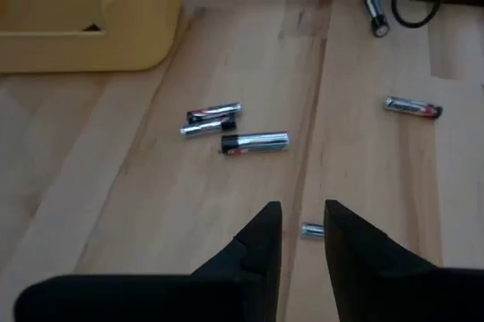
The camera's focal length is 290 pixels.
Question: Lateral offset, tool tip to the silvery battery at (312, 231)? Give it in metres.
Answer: 0.019 meters right

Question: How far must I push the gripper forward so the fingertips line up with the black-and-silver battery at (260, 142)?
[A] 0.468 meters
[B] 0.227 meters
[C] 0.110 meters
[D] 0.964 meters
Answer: C

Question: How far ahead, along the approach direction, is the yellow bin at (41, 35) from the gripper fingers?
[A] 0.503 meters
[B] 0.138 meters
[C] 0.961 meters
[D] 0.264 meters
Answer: B

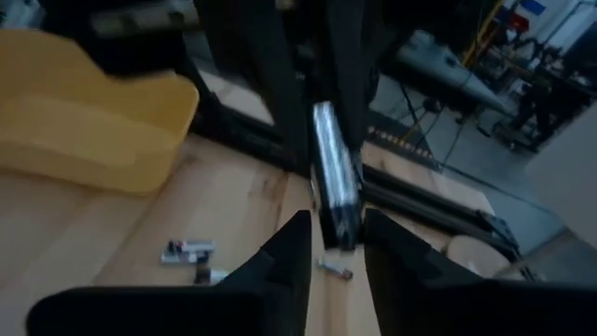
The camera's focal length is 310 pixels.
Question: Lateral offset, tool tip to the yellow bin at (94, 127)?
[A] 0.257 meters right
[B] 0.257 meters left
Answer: B

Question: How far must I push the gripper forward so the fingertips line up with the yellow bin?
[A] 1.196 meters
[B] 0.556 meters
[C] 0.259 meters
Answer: C

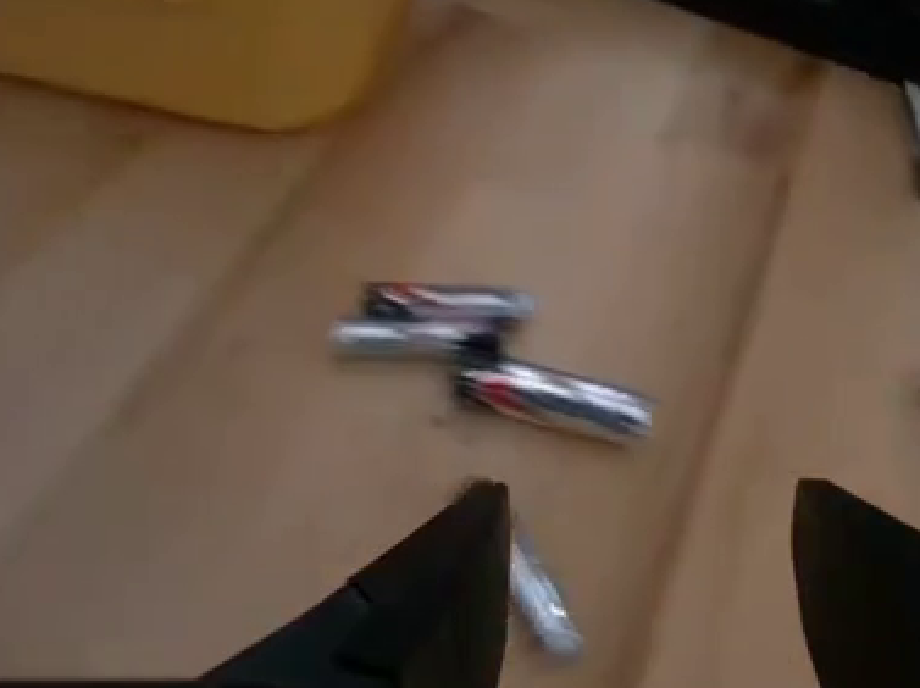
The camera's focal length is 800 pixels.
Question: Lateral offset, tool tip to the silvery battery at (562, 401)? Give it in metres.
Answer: 0.010 meters left

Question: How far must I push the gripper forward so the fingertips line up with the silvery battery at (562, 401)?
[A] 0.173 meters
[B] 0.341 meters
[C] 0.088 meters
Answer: C

